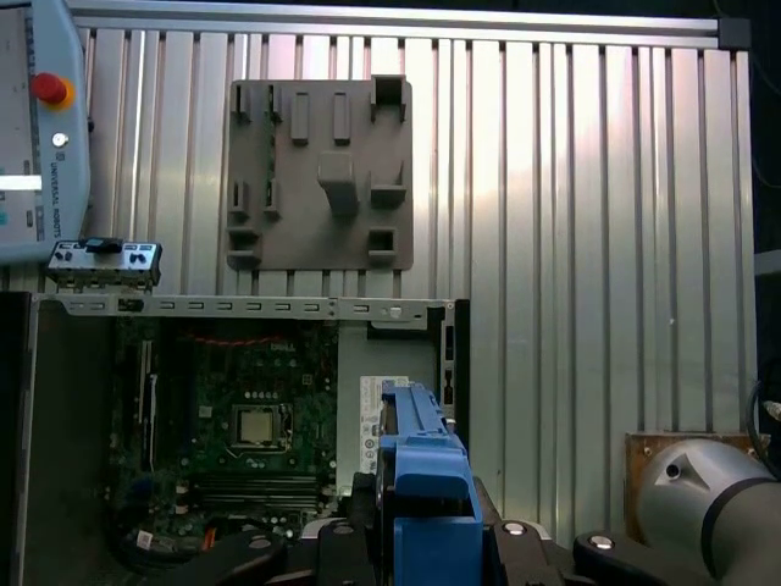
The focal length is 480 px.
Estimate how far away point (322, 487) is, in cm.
50.2
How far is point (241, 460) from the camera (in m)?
0.505
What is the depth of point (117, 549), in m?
0.440
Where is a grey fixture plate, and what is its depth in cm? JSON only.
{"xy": [343, 158], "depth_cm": 40.3}
